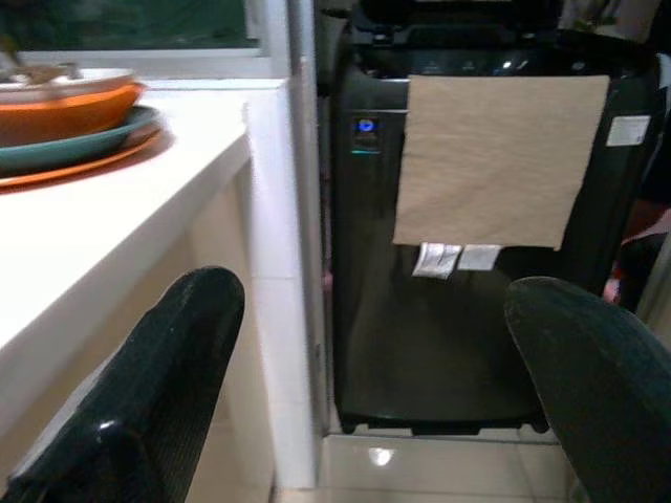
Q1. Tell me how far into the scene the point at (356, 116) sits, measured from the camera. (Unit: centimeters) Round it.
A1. Maybe 65 centimeters.

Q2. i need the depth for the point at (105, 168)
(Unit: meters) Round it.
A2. Maybe 0.36 meters.

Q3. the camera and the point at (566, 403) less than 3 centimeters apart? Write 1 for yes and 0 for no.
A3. 0

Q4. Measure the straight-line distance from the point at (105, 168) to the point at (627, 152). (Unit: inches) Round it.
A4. Estimated: 28 inches.

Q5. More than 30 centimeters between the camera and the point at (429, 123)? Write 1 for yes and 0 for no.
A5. 1

